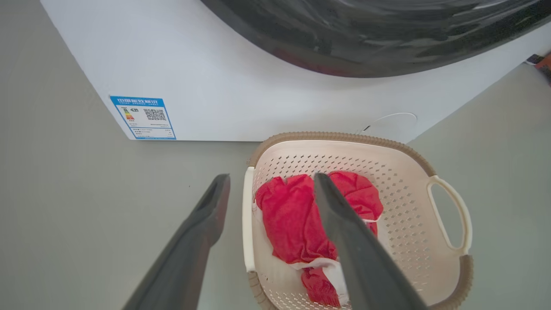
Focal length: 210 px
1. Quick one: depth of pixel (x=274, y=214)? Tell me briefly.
Roughly 363 millimeters.
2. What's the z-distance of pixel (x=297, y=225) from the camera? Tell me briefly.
356 millimeters, roughly.
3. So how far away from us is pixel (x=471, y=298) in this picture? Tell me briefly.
The depth is 385 millimeters.
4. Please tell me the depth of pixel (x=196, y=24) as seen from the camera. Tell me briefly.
Maybe 217 millimeters.
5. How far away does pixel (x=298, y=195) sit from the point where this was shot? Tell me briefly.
Roughly 376 millimeters.
